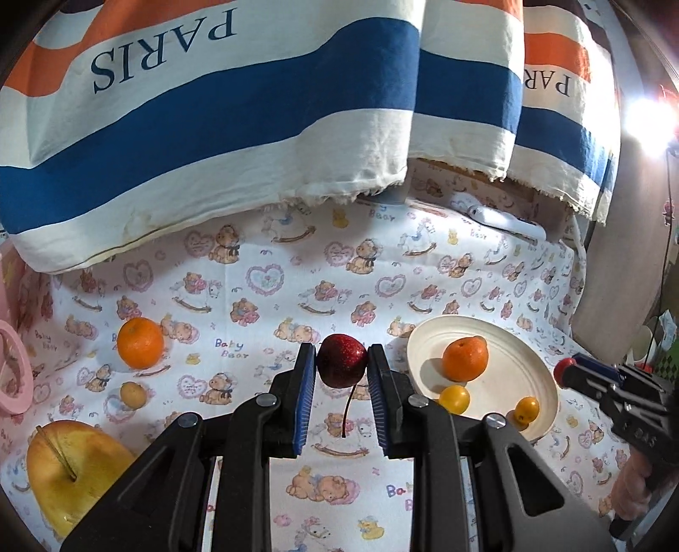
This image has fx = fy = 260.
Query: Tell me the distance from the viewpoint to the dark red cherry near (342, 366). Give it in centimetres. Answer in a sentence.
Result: The distance between the lens and the dark red cherry near (342, 366) is 10.9 centimetres.
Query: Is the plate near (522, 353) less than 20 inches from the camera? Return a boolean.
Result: true
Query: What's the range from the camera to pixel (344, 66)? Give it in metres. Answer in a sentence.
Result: Relative to the camera, pixel (344, 66) sits at a depth of 0.108 metres.
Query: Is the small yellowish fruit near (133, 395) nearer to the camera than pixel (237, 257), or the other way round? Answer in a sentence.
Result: Depth-wise, of pixel (237, 257) and the small yellowish fruit near (133, 395), the nearer is the small yellowish fruit near (133, 395).
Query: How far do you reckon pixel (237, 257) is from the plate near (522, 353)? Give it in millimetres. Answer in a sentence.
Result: Measured point to point, pixel (237, 257) and the plate near (522, 353) are 356 millimetres apart.
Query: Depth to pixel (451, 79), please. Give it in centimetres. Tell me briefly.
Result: In camera coordinates, pixel (451, 79) has a depth of 15.9 centimetres.
